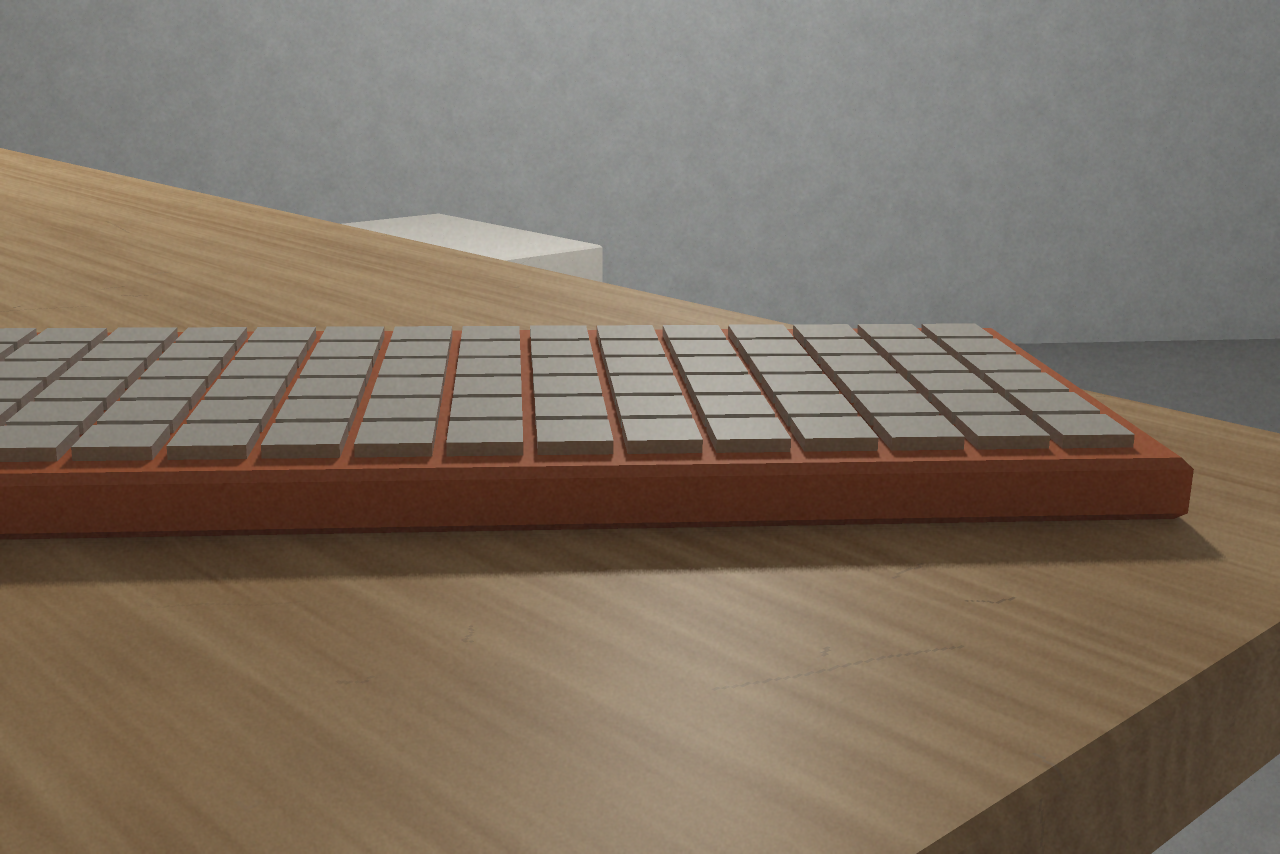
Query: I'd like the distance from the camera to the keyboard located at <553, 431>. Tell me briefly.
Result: Estimated at 1.0 feet.
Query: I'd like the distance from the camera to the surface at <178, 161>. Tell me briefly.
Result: Estimated at 11.3 feet.
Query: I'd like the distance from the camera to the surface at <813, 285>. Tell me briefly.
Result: Estimated at 12.3 feet.
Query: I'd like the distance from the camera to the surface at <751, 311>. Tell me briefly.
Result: Estimated at 12.3 feet.
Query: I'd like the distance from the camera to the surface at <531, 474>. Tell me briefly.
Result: Estimated at 1.0 feet.
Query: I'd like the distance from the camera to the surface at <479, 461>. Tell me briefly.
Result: Estimated at 1.0 feet.
